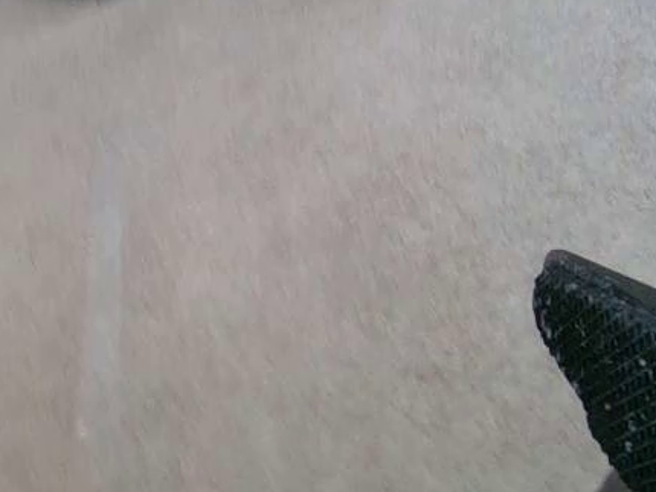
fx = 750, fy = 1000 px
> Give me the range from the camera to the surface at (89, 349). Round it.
The camera is 77 cm from the surface at (89, 349).
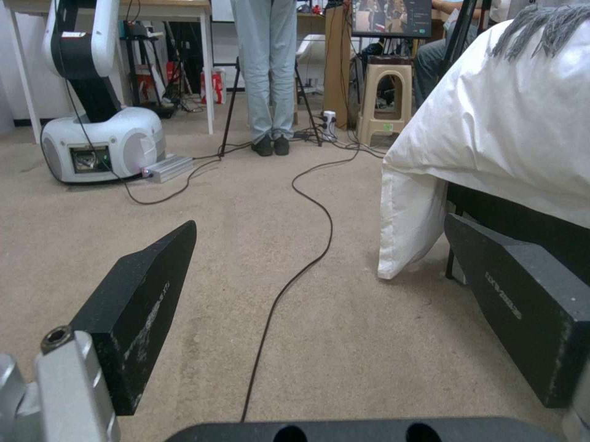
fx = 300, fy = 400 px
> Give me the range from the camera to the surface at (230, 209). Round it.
The camera is 128 cm from the surface at (230, 209).
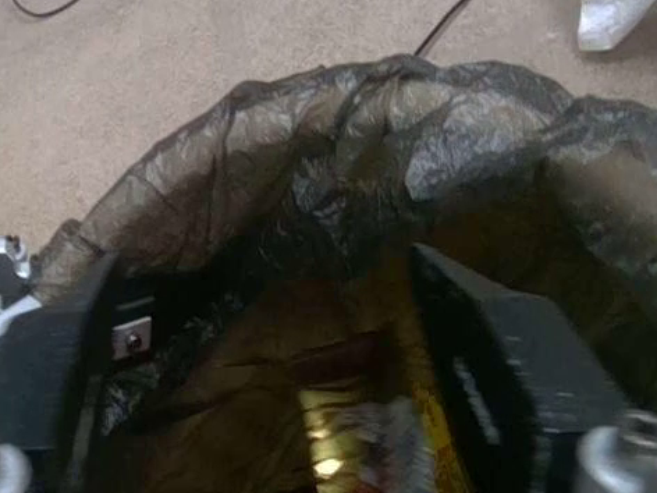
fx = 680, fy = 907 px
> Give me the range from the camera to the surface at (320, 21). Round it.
The camera is 112 cm from the surface at (320, 21).
